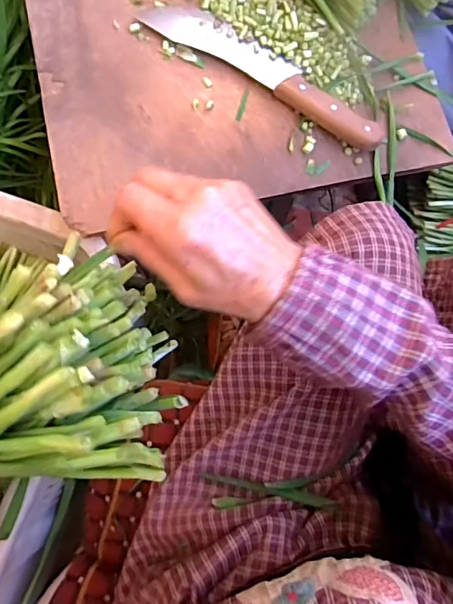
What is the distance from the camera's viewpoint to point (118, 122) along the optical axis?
464mm

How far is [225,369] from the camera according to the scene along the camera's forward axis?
0.43 meters

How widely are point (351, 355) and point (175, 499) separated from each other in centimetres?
25.5

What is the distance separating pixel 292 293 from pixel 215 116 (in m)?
0.30

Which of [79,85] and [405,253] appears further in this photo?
[79,85]

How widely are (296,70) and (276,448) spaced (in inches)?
15.17

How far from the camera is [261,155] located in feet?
1.53

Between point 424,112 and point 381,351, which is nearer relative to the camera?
point 381,351

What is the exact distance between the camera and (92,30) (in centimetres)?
48.0

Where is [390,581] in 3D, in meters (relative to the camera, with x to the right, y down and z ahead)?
(0.099, 0.168, 0.287)

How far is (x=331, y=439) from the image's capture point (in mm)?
401

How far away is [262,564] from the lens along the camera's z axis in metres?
0.37

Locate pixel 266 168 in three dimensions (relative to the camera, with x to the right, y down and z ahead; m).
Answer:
(0.042, -0.140, 0.464)

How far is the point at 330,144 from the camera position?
474 mm

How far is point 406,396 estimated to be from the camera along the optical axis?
27.9cm

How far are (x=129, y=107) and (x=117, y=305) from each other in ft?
0.91

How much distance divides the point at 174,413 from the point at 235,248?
0.31m

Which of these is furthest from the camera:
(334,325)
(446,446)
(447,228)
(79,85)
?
(447,228)

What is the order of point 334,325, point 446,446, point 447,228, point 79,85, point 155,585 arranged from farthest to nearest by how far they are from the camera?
point 447,228, point 79,85, point 155,585, point 446,446, point 334,325

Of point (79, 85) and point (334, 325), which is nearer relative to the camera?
point (334, 325)

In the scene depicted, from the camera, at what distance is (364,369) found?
0.26 meters

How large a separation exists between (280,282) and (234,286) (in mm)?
26

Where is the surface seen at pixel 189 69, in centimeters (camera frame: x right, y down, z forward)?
(-4.0, -25.5, 47.8)
